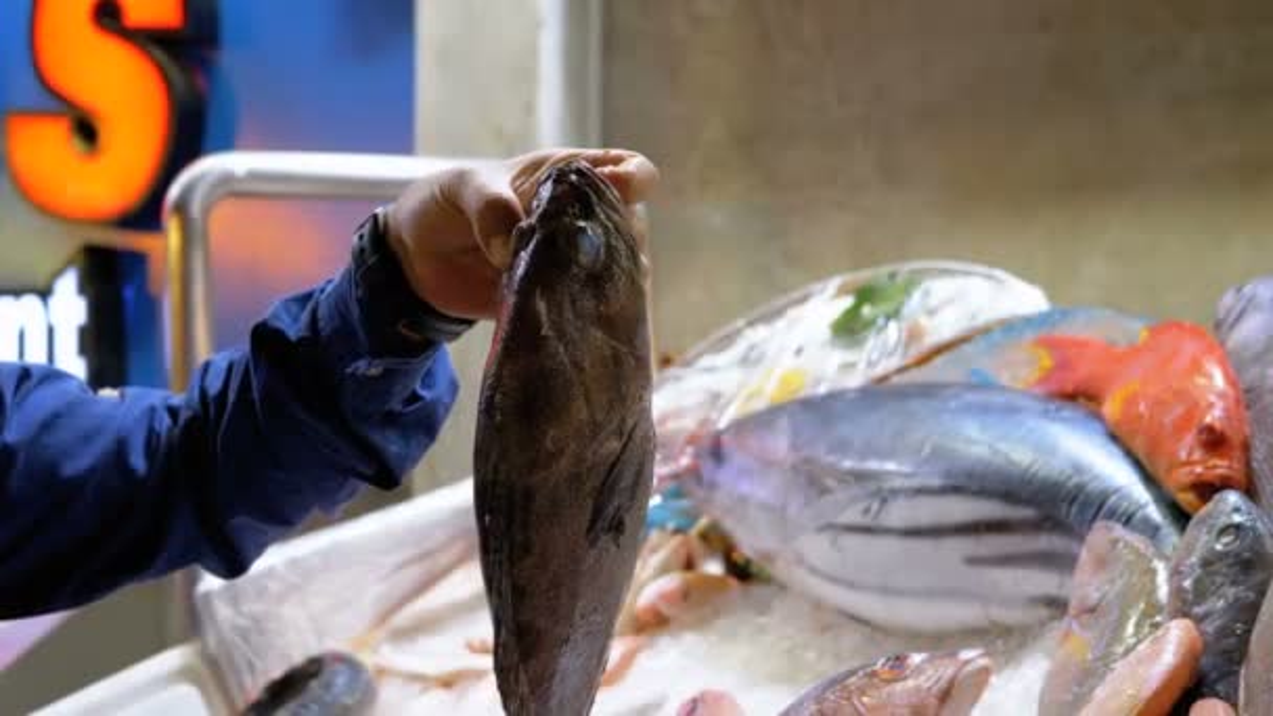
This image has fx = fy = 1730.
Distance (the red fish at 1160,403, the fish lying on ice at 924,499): 0.19 meters
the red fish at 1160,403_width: 0.10 meters
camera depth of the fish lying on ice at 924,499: 1.31 meters
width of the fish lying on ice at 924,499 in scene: 0.19 meters
